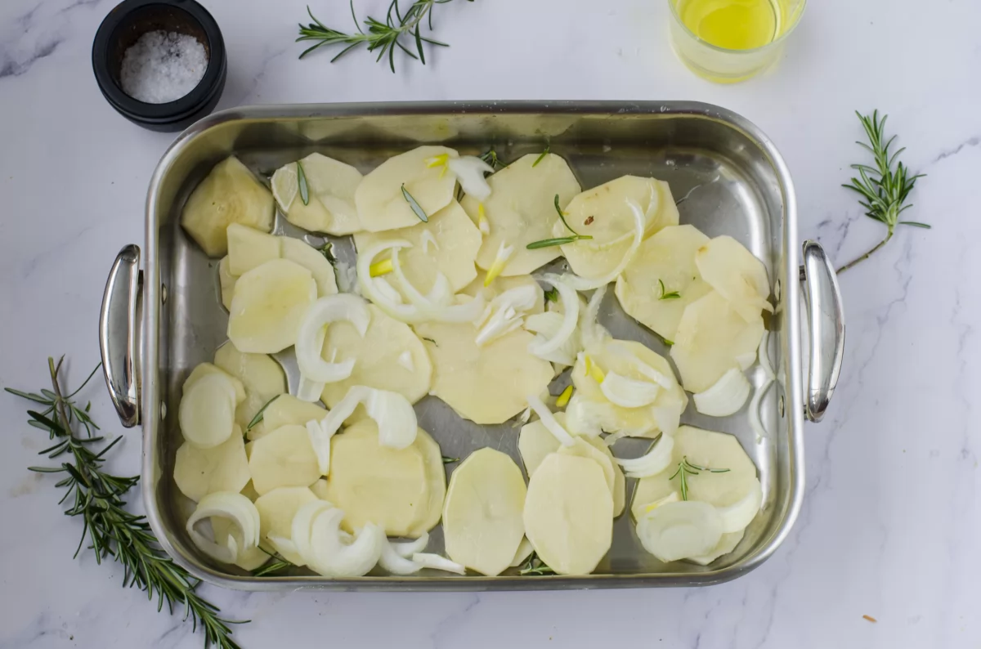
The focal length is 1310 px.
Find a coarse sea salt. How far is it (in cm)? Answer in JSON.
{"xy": [163, 67], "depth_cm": 72.6}
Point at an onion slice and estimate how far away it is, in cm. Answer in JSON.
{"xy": [680, 530], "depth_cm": 70.1}
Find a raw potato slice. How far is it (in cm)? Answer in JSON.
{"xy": [484, 372], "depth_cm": 72.0}
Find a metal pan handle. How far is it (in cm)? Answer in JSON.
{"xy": [822, 328], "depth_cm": 69.3}
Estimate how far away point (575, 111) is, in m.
0.70
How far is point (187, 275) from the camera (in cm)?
72.9
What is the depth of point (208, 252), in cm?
72.9
